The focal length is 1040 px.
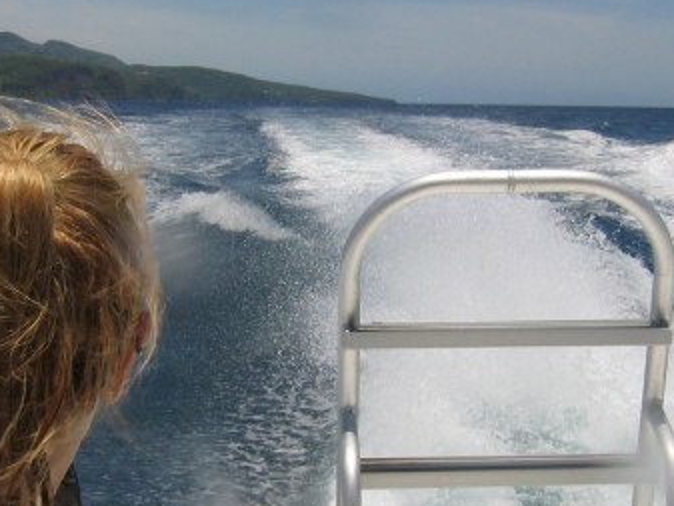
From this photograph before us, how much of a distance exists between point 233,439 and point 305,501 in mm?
743

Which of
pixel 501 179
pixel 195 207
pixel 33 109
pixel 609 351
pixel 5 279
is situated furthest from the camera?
pixel 195 207

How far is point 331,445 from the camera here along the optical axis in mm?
5281

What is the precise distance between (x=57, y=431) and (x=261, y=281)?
7.42 meters

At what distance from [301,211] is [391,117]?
17.3m

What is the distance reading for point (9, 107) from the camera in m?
1.41

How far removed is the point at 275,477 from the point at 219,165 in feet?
35.6

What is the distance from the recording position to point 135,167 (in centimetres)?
118

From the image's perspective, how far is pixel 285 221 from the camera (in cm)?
1087

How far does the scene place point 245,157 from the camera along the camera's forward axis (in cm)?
1623

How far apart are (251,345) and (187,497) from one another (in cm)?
218

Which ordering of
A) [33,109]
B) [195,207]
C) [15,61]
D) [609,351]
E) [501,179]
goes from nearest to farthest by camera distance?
[33,109] < [501,179] < [609,351] < [195,207] < [15,61]

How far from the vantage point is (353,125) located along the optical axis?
75.3 ft

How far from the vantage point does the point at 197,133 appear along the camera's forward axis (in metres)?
21.6

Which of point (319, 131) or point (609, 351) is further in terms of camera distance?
point (319, 131)

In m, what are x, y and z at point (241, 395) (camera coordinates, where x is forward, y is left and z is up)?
(5.83, 0.54, -0.80)

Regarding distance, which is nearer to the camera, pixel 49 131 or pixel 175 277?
pixel 49 131

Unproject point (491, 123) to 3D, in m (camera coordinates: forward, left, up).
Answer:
(26.07, -3.80, 3.21)

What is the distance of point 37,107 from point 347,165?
13.5 m

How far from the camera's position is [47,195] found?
3.07ft

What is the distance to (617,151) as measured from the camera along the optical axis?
19746mm

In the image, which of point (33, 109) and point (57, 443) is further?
point (33, 109)

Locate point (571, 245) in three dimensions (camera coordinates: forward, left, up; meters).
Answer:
(8.68, -1.93, 0.06)
